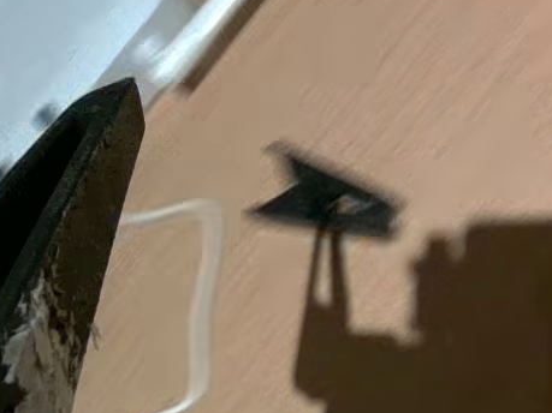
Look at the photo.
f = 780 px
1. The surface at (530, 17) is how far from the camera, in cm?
29.7 centimetres.
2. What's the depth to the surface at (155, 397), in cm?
Its depth is about 33.4 centimetres.
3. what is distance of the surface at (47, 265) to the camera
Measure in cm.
Approximately 8.7 centimetres.
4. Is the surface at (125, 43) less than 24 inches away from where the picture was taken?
yes
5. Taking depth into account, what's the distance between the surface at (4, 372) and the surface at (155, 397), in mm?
Roughly 265 millimetres.
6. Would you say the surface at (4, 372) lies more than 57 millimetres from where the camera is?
yes
